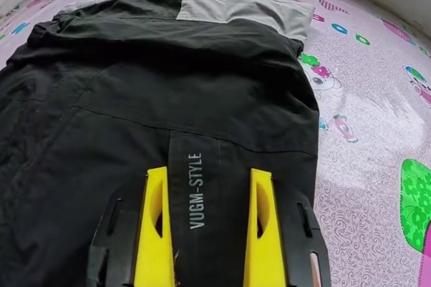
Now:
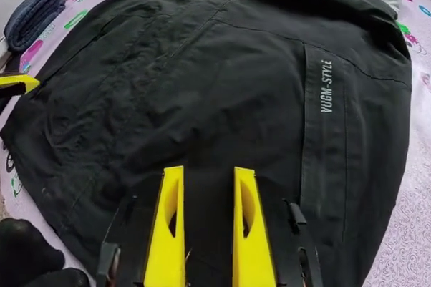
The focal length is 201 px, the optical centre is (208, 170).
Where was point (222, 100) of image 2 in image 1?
[74, 233]
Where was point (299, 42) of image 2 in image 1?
[165, 131]
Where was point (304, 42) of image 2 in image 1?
[171, 129]
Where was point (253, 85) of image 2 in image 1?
[105, 208]
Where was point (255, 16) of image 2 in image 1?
[121, 93]
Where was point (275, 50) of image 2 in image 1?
[134, 147]
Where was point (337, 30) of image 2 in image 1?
[218, 93]
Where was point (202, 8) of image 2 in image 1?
[70, 88]
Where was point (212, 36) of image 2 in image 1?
[70, 133]
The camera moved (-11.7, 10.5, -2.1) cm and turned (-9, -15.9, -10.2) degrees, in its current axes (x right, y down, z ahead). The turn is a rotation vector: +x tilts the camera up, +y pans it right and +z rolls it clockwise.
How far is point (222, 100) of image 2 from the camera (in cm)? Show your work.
In image 1: (74, 233)
Lens distortion: too large to triangulate
Estimated depth ≈ 25.3 cm
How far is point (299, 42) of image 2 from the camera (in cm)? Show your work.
In image 1: (165, 131)
Lens distortion: too large to triangulate
Estimated depth ≈ 26.3 cm
